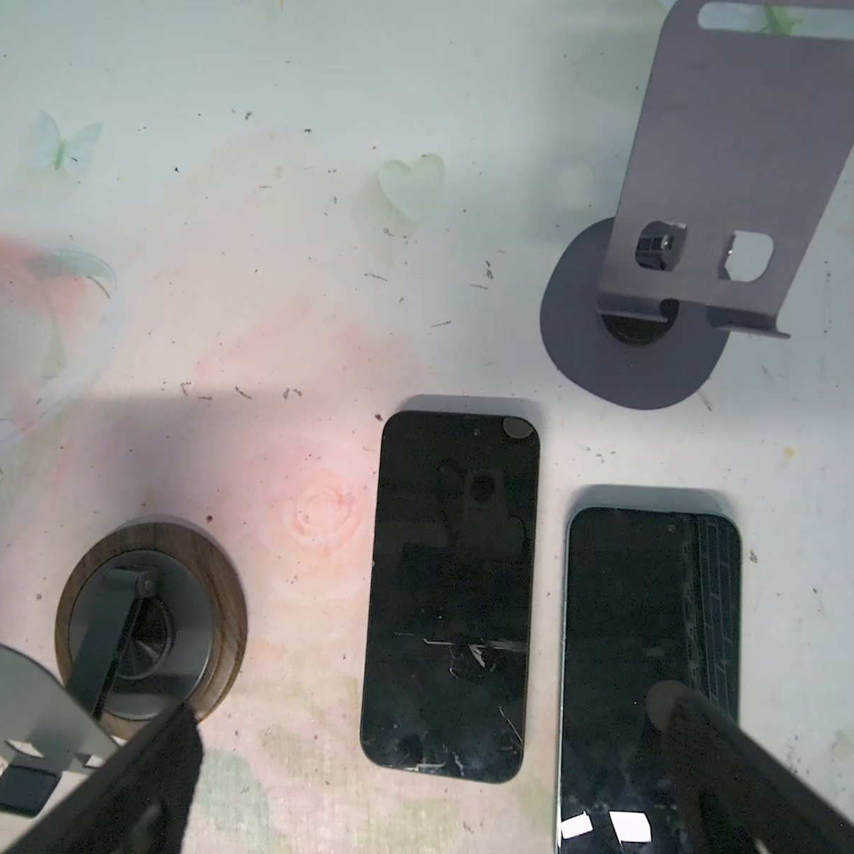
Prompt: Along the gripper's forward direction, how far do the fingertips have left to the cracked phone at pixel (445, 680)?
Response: about 8.4 centimetres

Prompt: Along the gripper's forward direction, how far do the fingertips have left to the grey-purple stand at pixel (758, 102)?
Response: about 9.9 centimetres

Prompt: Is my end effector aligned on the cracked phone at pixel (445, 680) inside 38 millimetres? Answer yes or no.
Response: no

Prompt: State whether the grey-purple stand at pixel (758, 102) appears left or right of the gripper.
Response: right

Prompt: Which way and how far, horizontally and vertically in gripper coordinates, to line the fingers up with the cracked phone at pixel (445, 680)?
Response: 1.0 centimetres right, 9.5 centimetres down

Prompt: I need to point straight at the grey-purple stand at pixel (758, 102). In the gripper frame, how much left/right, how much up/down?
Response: 9.4 centimetres right, 10.8 centimetres up

